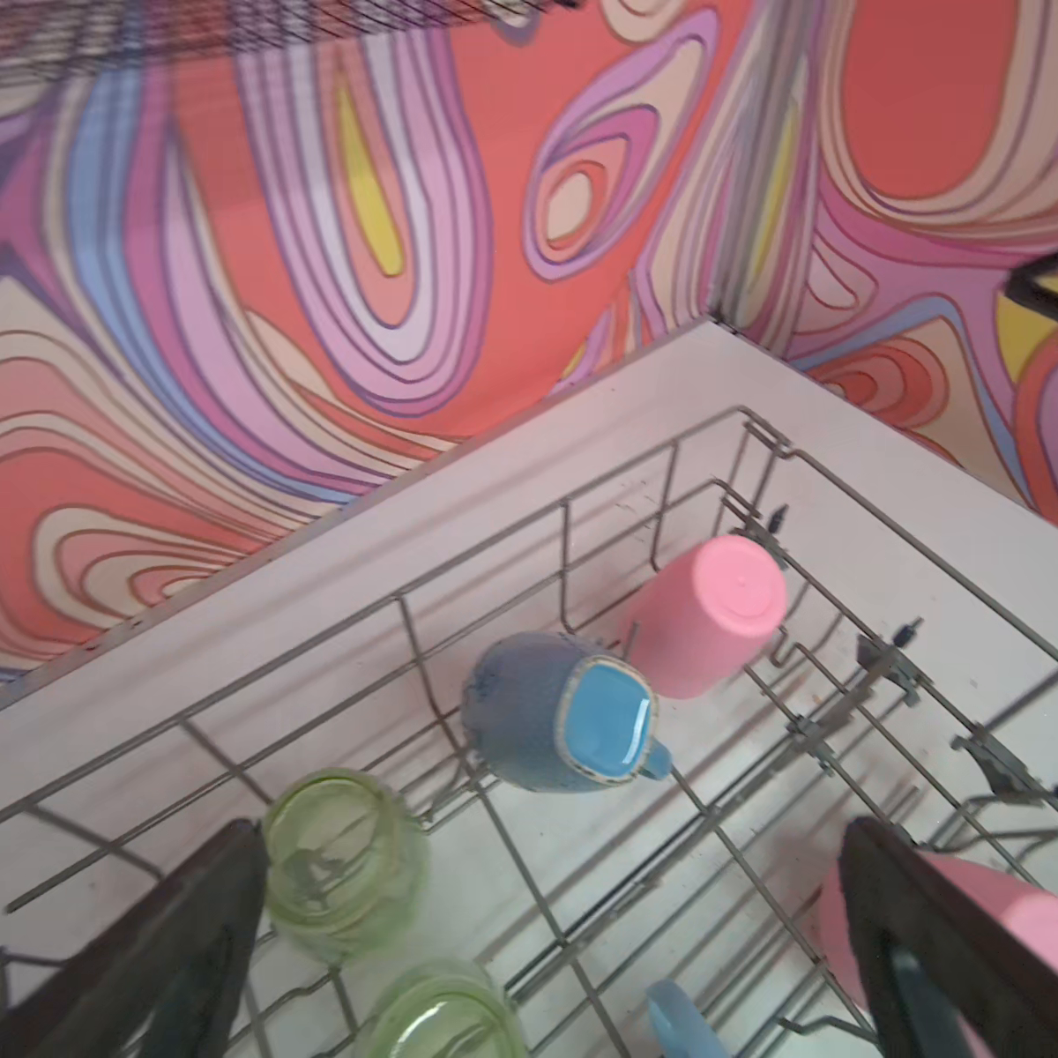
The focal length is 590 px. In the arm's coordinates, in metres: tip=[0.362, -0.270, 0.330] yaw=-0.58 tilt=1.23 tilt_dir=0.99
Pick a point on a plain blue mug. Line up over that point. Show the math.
Plain blue mug: pixel (561, 711)
Going straight down, the gripper lands at: (541, 1046)
Offset right in the picture ≈ 0.008 m
Offset up in the picture ≈ 0.095 m
Picture right, in the arm's axes = (cos(yaw), sin(yaw)) = (cos(-0.58), sin(-0.58)) = (0.836, -0.548)
Picture up, in the arm's axes = (-sin(yaw), cos(yaw)) = (0.548, 0.836)
Move = offset right × picture right + offset up × picture up = 0.008 × (0.836, -0.548) + 0.095 × (0.548, 0.836) = (0.059, 0.075) m
Goal = tip + move = (0.362, -0.270) + (0.059, 0.075) = (0.421, -0.195) m
Distance to move = √(0.059² + 0.075²) = 0.095 m
Lined up already (within 0.02 m)? 0.095 ≥ 0.02, so no
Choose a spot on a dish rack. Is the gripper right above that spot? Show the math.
Dish rack: pixel (596, 894)
Going straight down, the gripper lands at: (541, 1046)
Offset right in the picture ≈ 0.034 m
Offset up in the picture ≈ 0.068 m
Picture right, in the arm's axes = (cos(yaw), sin(yaw)) = (cos(-0.58), sin(-0.58)) = (0.836, -0.548)
Picture up, in the arm's axes = (-sin(yaw), cos(yaw)) = (0.548, 0.836)
Move = offset right × picture right + offset up × picture up = 0.034 × (0.836, -0.548) + 0.068 × (0.548, 0.836) = (0.066, 0.038) m
Goal = tip + move = (0.362, -0.270) + (0.066, 0.038) = (0.428, -0.232) m
Distance to move = √(0.066² + 0.038²) = 0.076 m
Lined up (within 0.02 m)? 0.076 ≥ 0.02, so no
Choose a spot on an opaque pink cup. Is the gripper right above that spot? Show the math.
Opaque pink cup: pixel (702, 619)
Going straight down, the gripper lands at: (541, 1046)
Offset right in the picture ≈ 0.089 m
Offset up in the picture ≈ 0.160 m
Picture right, in the arm's axes = (cos(yaw), sin(yaw)) = (cos(-0.58), sin(-0.58)) = (0.836, -0.548)
Picture up, in the arm's axes = (-sin(yaw), cos(yaw)) = (0.548, 0.836)
Move = offset right × picture right + offset up × picture up = 0.089 × (0.836, -0.548) + 0.160 × (0.548, 0.836) = (0.162, 0.085) m
Goal = tip + move = (0.362, -0.270) + (0.162, 0.085) = (0.524, -0.185) m
Distance to move = √(0.162² + 0.085²) = 0.183 m
Lined up (within 0.02 m)? 0.183 ≥ 0.02, so no
